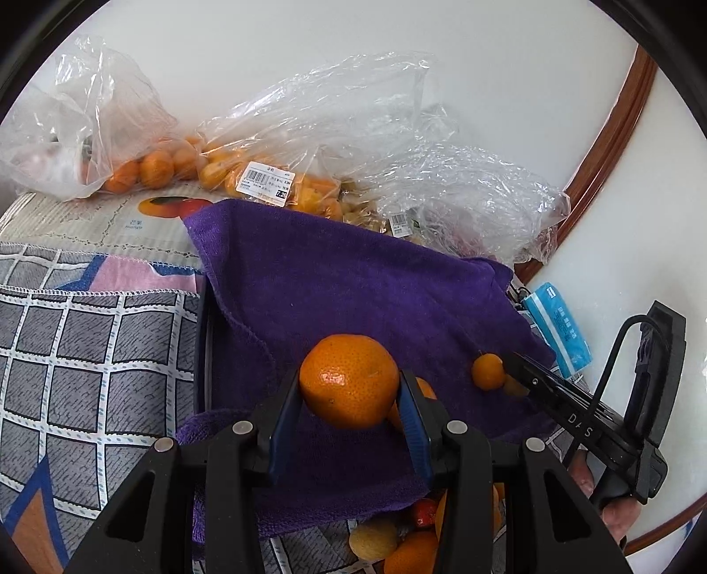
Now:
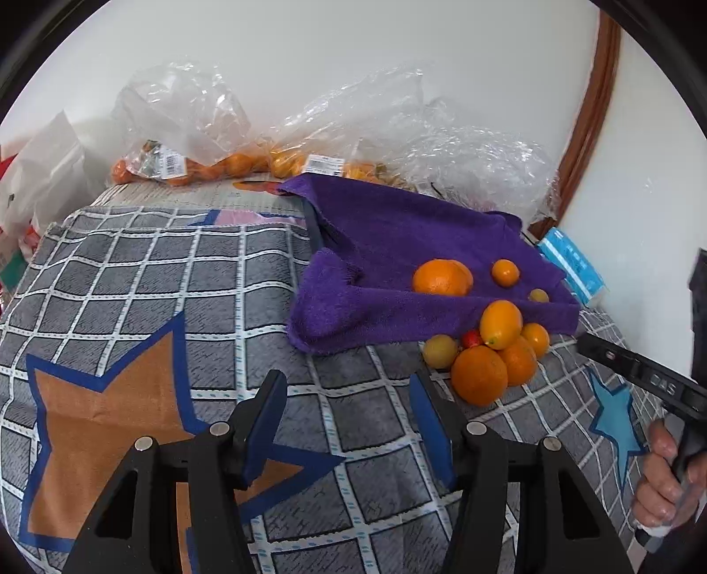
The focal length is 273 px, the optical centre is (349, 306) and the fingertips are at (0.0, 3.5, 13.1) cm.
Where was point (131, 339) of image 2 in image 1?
out of view
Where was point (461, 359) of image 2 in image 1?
[401, 554]
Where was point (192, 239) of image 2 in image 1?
[59, 319]
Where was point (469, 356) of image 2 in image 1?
[412, 551]
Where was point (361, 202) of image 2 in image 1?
[304, 246]
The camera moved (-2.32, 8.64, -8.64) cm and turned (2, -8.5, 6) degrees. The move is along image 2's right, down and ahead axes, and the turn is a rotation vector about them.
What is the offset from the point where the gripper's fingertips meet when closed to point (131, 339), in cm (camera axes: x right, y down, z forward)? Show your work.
In image 1: out of view, so can't triangulate
Depth by eye ≈ 12.3 cm
Right of the camera ≈ -12.9 cm
Down from the camera ≈ 2.0 cm
Offset = (right, down, depth) - fingertips = (-12.9, 2.0, 12.3) - (0.0, 3.5, 13.1) = (-12.9, -1.5, -0.8) cm
If I closed now, would that point be between the fingertips? no
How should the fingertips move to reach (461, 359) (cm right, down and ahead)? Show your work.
In image 1: (401, 554)
Lens distortion: too large to triangulate
Depth by eye ≈ 16.1 cm
Right of the camera ≈ 7.2 cm
Down from the camera ≈ 3.4 cm
Offset = (right, down, depth) - fingertips = (7.2, 3.4, 16.1) - (0.0, 3.5, 13.1) = (7.2, -0.1, 3.0) cm
If I closed now, would that point be between the fingertips? no
